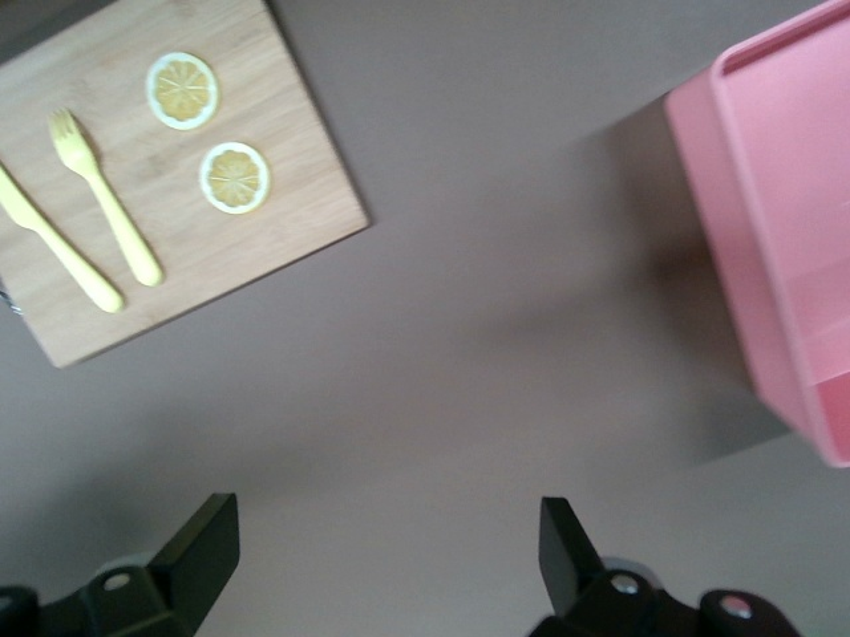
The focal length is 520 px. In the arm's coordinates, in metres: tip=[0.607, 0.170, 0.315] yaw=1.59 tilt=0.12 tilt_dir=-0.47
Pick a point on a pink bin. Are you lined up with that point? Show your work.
Pink bin: pixel (760, 122)
Going straight down, the gripper lands at: (432, 309)
Offset right in the image: about 0.272 m
Offset up in the image: about 0.157 m
Image right, in the arm's axes = (cos(yaw), sin(yaw)) = (cos(1.59), sin(1.59)) = (-0.019, 1.000)
Image up, in the arm's axes = (-sin(yaw), cos(yaw)) = (-1.000, -0.019)
Move = offset right * image right + offset up * image up = 0.272 * (-0.019, 1.000) + 0.157 * (-1.000, -0.019) = (-0.162, 0.269) m
Target = tip + move = (0.607, 0.170) + (-0.162, 0.269) = (0.445, 0.439) m
Distance to move = sqrt((-0.162)^2 + 0.269^2) = 0.314 m
Lined up (within 0.02 m)? 0.314 >= 0.02, so no
